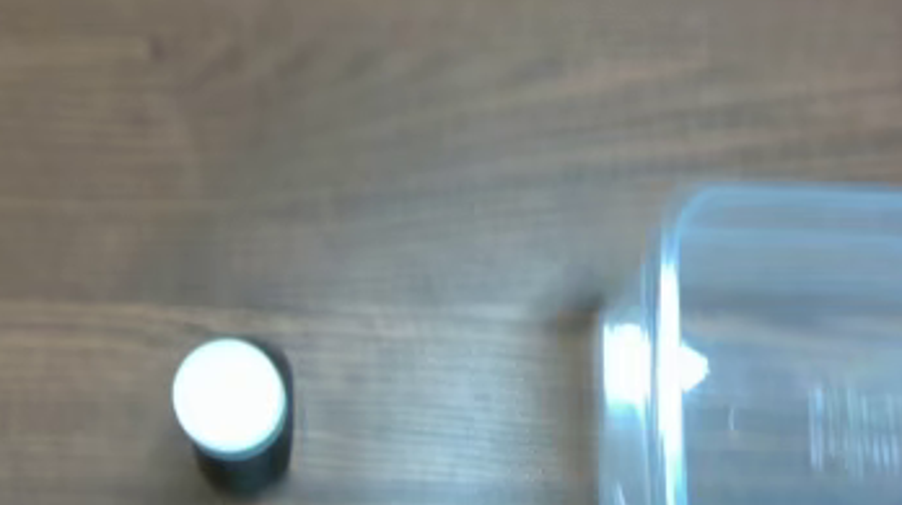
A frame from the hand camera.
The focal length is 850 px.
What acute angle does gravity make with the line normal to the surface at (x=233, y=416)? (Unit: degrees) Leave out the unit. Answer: 2
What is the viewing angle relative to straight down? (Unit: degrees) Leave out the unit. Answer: 20
